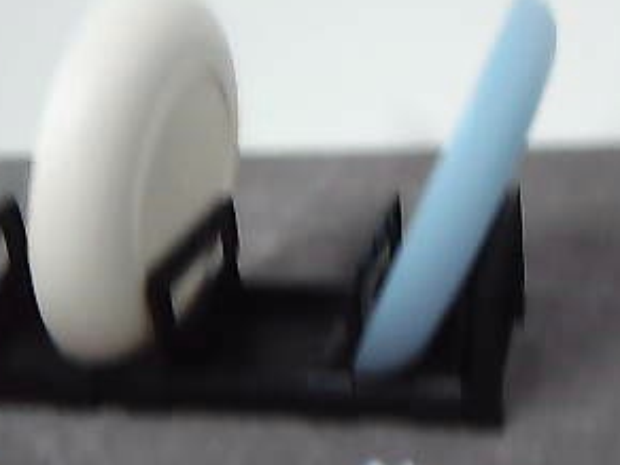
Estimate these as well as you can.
Q1. Check: the rack @ column 132, row 381 nearer than 1000mm to camera?
A1. Yes.

Q2. For my depth test, please say which of point column 18, row 113 and point column 555, row 3 is the farther object.
A2. Point column 18, row 113.

Q3. Identify whichever of point column 610, row 257 and point column 147, row 330 lies farther from the camera.
A3. Point column 610, row 257.

Q4. Please report the distance between the lens and point column 253, row 158.
A4. 832mm.

Q5. Find the real distance, not the image one, between point column 253, row 158 and point column 253, row 374.
A5. 387mm.

Q6. At what distance from the camera does point column 453, row 270 appear?
A6. 381mm.

Q7. Point column 147, row 330 to the rack @ column 132, row 381, how far?
A7. 28mm.

